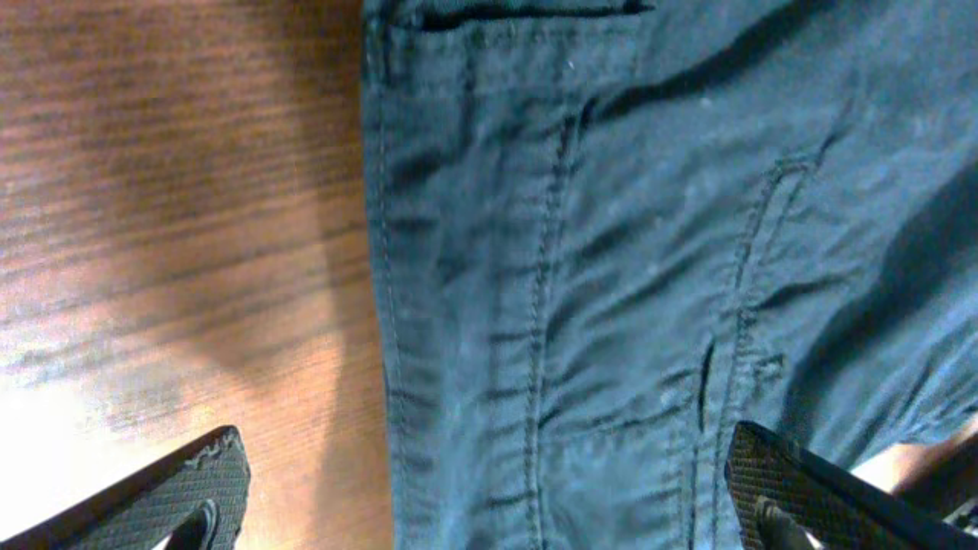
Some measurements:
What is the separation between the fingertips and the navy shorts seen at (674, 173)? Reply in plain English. Roughly 9.1 cm.
